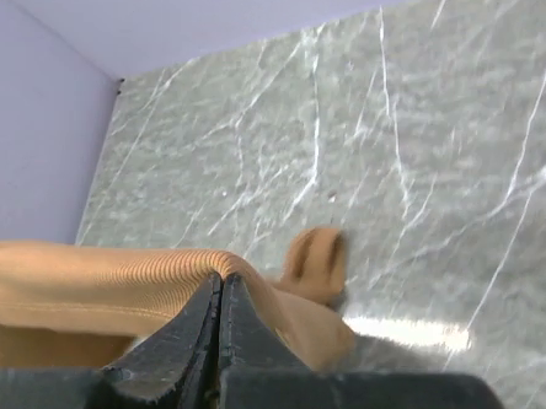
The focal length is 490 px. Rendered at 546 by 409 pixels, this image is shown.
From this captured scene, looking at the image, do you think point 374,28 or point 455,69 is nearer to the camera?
point 455,69

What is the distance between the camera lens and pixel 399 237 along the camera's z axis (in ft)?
1.830

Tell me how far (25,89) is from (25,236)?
0.267 metres

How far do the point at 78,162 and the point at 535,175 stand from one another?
78.3 cm

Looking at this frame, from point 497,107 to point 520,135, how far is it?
45mm

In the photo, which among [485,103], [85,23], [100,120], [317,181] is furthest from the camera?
[100,120]

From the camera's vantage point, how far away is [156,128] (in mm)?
865

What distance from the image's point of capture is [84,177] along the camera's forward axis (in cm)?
94.9

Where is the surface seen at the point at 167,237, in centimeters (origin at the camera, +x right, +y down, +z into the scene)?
(-16.6, 5.2, 75.1)

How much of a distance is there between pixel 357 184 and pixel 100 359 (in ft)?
1.362

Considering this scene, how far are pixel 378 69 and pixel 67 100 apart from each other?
0.604 m

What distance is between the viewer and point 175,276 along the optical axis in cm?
16.2

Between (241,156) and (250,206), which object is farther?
(241,156)

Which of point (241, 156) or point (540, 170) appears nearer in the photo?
point (540, 170)

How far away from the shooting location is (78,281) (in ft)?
0.636

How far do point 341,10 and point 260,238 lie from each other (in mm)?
357

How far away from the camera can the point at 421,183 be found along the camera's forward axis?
57.0 centimetres

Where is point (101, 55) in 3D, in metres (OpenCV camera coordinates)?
(-0.337, -0.292, 0.939)

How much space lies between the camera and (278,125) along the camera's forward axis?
0.715 m

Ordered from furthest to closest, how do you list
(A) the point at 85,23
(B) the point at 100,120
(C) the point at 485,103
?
(B) the point at 100,120 → (A) the point at 85,23 → (C) the point at 485,103

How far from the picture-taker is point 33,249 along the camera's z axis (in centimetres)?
22.5

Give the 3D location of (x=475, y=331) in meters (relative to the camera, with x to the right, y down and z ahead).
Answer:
(0.198, 0.125, 0.482)

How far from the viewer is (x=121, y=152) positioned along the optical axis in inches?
35.26
